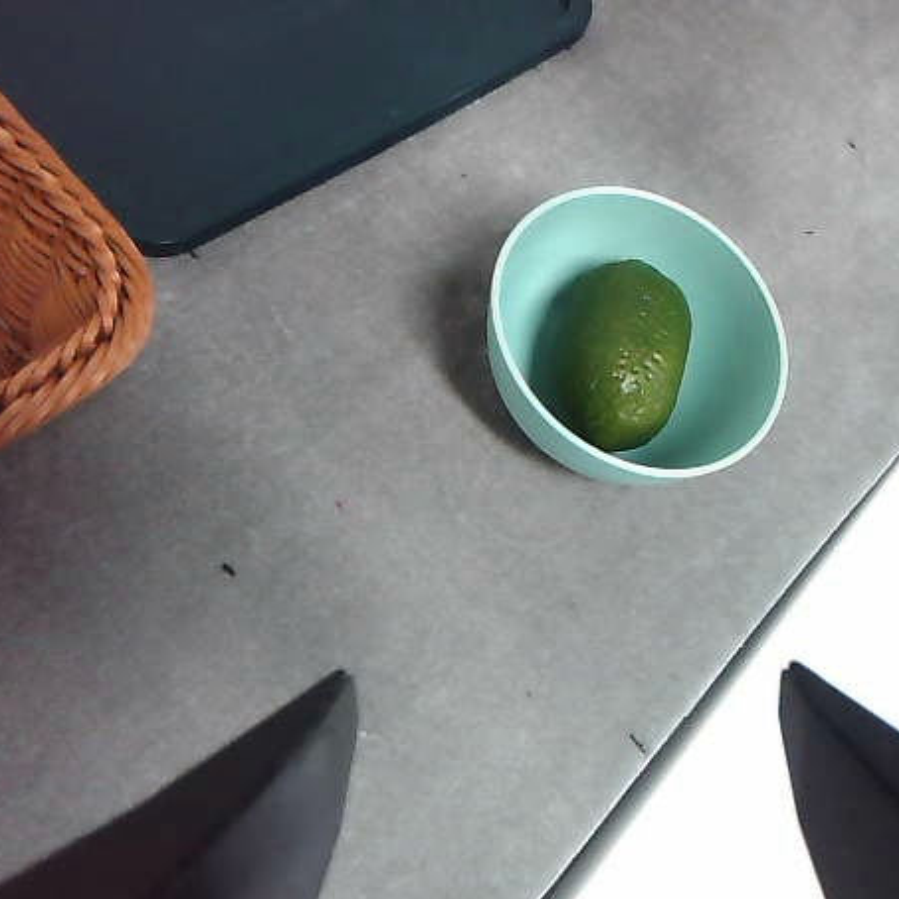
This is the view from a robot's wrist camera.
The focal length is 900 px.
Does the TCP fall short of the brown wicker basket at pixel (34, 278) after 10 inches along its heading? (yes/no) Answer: No.
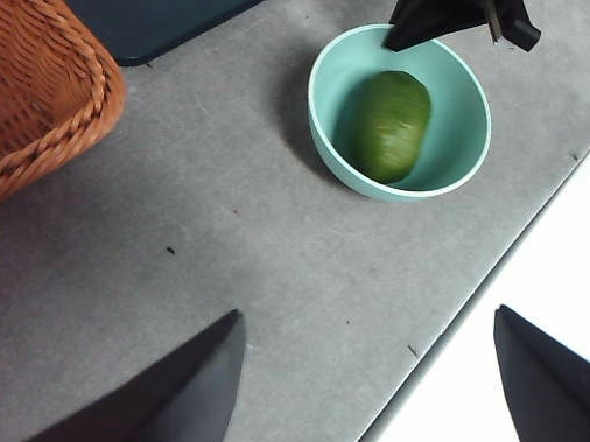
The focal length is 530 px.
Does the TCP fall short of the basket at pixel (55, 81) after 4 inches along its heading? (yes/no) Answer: Yes.
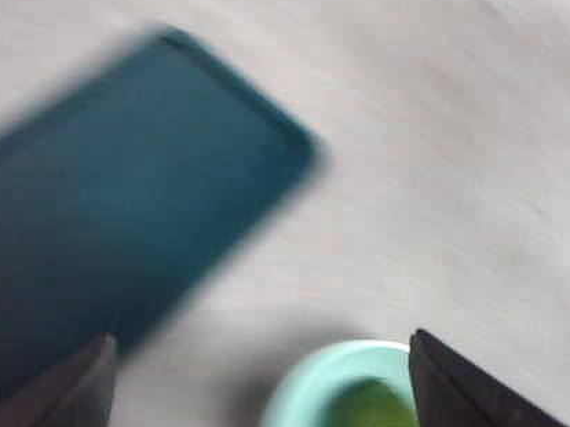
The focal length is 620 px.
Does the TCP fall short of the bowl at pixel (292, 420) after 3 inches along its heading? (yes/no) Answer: Yes.
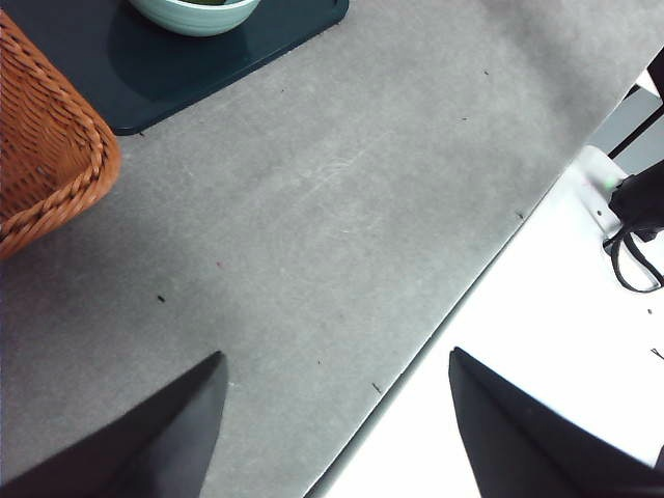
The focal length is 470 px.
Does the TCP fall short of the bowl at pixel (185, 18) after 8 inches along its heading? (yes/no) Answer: Yes.
